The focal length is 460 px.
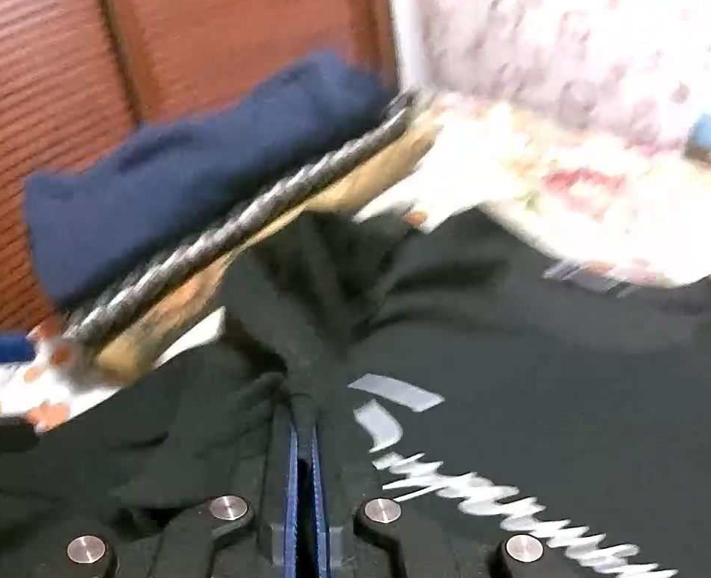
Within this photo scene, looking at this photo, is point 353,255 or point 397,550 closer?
point 397,550

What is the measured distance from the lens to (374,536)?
0.073m

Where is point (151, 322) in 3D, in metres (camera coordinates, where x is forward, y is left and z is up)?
(0.253, 0.121, -0.020)

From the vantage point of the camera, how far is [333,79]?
313mm

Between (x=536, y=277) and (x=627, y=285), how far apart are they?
0.067m

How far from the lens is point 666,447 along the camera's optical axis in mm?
179

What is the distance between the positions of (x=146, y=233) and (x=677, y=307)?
1.120 feet

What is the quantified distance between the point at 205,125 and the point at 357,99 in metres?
0.109

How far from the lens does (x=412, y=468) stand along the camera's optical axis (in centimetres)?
19.6

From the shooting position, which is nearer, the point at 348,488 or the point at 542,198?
the point at 348,488

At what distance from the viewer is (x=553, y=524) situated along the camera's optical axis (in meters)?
0.164

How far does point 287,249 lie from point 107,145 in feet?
2.321

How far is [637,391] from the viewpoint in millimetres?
208

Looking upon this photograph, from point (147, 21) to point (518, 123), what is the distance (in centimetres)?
101.7

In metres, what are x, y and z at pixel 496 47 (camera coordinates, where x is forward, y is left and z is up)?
(1.807, -0.669, 1.083)

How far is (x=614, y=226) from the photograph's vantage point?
830 millimetres

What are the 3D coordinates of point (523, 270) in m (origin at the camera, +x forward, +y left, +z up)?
(0.292, -0.113, 0.013)

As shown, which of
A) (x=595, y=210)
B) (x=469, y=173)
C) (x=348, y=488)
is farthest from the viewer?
(x=469, y=173)

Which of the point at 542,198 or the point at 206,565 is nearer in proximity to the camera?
the point at 206,565

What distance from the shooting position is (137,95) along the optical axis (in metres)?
0.739

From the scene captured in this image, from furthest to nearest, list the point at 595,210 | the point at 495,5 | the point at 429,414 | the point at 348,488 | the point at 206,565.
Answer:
the point at 495,5
the point at 595,210
the point at 429,414
the point at 348,488
the point at 206,565

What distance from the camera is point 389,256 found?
0.953ft

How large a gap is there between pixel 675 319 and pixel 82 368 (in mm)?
394
